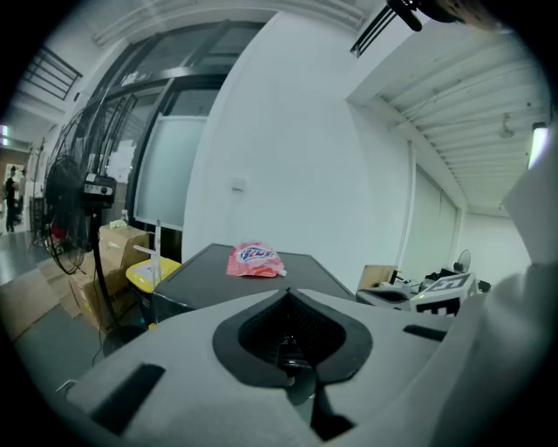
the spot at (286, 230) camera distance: 102.2 centimeters.
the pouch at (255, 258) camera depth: 48.7 centimeters.
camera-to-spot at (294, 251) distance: 105.4 centimeters.
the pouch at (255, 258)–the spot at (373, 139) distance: 160.2 centimeters.
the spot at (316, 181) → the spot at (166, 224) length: 152.5 centimeters.
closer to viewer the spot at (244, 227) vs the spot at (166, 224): The spot at (244, 227).
